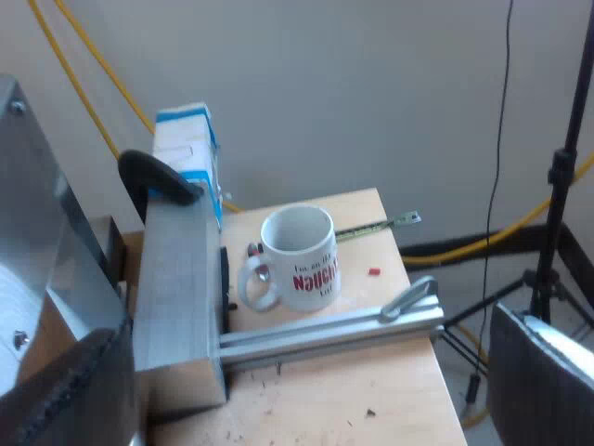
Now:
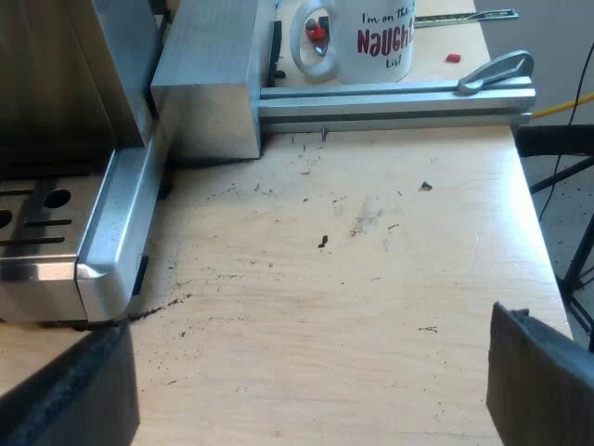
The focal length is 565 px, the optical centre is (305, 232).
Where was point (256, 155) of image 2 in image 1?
[223, 401]
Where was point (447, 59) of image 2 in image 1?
[370, 273]
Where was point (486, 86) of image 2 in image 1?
[404, 311]
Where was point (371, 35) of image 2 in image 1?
[304, 278]
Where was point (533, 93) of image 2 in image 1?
[441, 313]
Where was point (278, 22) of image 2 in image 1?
[224, 248]
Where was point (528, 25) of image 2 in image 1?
[436, 161]
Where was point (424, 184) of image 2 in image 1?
[369, 411]
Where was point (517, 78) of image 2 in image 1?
[427, 298]
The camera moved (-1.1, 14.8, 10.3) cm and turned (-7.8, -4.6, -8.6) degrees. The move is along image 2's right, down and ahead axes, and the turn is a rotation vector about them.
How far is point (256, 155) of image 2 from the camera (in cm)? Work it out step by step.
Match in image 1: (223, 401)
Lens distortion: small
With the camera's turn undone = (223, 401) rotated by (7.8, 4.6, 8.6) degrees = (253, 309)
Shift in y = 309 - 155 = 154 px
Pixels from centre = 309 - 232 = 77 px
Depth = (focal length * move down - pixels from centre * move ahead) / shift = (565 * 14.8 - 77 * 10.3) / 154 = (8362 - 793.1) / 154 = 7568.9 / 154 = 49.1 cm
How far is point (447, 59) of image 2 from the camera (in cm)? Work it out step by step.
Match in image 1: (370, 273)
Lens distortion: small
With the camera's turn undone = (370, 273) rotated by (7.8, 4.6, 8.6) degrees = (415, 209)
Shift in y = 209 - 59 = 150 px
Pixels from centre = 209 - 232 = -23 px
Depth = (focal length * move down - pixels from centre * move ahead) / shift = (565 * 14.8 - (-23) * 10.3) / 150 = (8362 - (-236.9)) / 150 = 8598.9 / 150 = 57.3 cm
